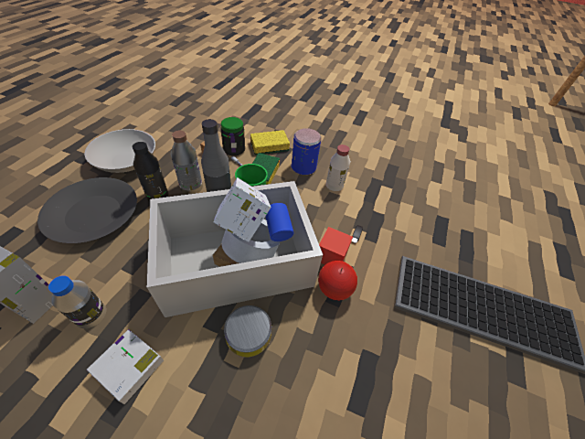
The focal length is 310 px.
the surface at (430, 290) depth: 0.648 m
camera depth of the can at (248, 331): 0.546 m
farther from lens, the surface at (269, 324) or the jar at (232, 136): the jar at (232, 136)
the bottle at (77, 302) z-depth: 0.507 m
estimated 3D distance, the surface at (270, 161) to the jar at (232, 136): 0.124 m
